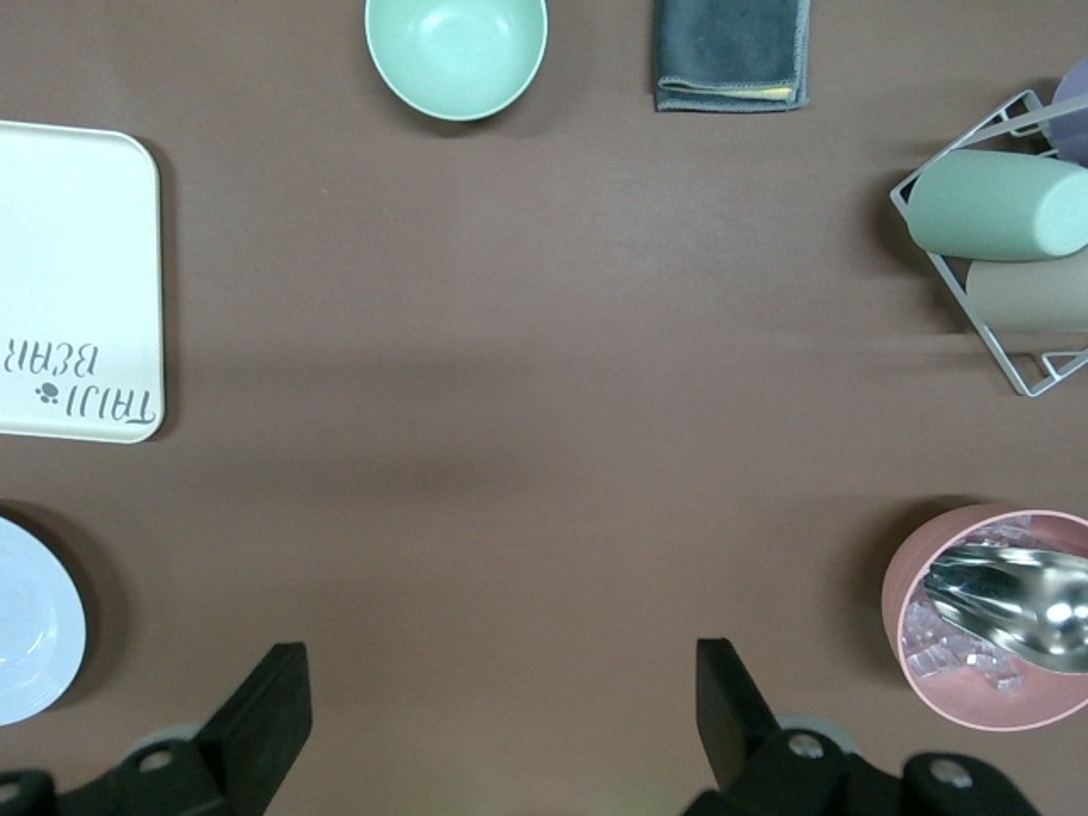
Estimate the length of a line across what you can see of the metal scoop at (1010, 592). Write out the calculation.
Actual size ≈ 9.1 cm
Opposite edges: (1002, 648), (1017, 545)
Size in pixels = √((1017 − 1002)² + (648 − 545)²) = 104 px
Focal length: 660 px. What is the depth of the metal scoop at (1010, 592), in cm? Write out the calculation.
Distance = focal length × actual size ÷ size in pixels = 660 × 9.1 ÷ 104 = 57.8 cm
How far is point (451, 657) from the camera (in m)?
0.637
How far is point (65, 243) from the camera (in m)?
0.561
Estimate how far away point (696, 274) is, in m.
0.567
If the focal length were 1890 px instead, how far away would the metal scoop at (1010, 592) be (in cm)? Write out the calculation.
Distance = focal length × actual size ÷ size in pixels = 1890 × 9.1 ÷ 104 = 165.4 cm
